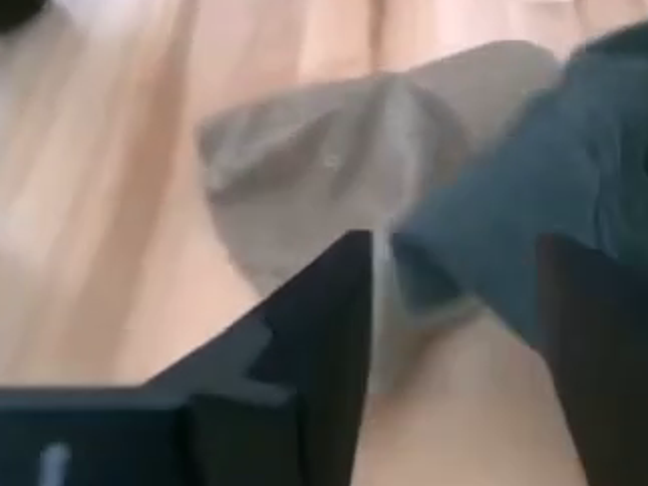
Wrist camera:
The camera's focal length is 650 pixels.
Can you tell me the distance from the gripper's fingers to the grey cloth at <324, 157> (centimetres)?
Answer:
22.1
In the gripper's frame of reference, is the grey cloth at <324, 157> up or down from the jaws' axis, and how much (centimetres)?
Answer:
5.9 down
